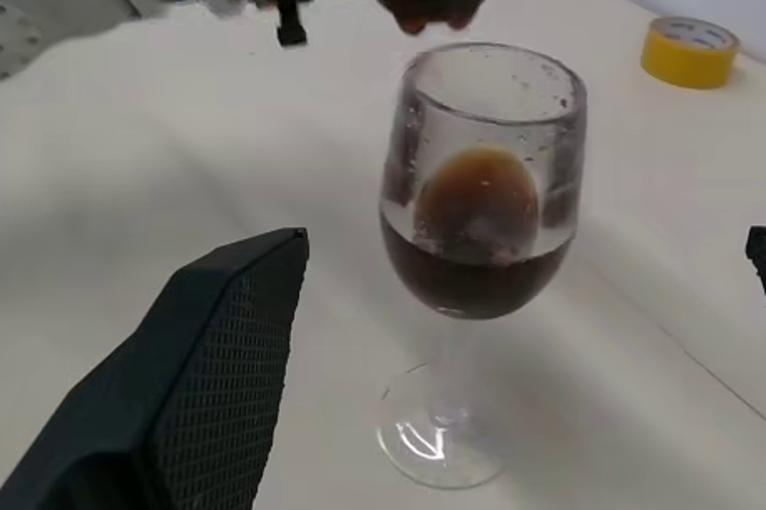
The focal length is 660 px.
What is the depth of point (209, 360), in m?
0.067
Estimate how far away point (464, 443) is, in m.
0.298
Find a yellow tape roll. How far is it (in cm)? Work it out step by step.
Position in the image: (688, 52)
Endpoints: (645, 44), (733, 62)
Apparent span = √((733 - 645)² + (62 - 44)²) = 90 px
True span ≈ 8.2 cm
Depth = focal length × true span / apparent span = 660 × 8.2 / 90 = 60.1 cm
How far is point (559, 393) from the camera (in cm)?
32.5
